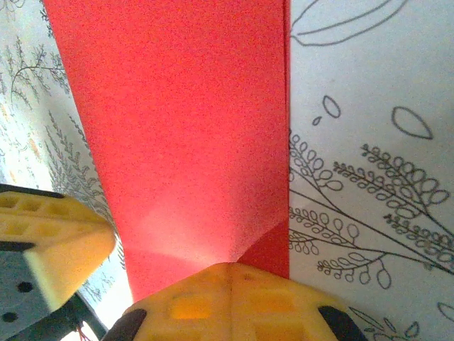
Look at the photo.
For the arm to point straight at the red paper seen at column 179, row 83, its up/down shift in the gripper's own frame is 6 cm up.
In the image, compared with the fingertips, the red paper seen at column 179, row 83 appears higher.
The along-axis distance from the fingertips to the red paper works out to 1 cm.
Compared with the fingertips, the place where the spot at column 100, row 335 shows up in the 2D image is lower.
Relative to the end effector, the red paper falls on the left.
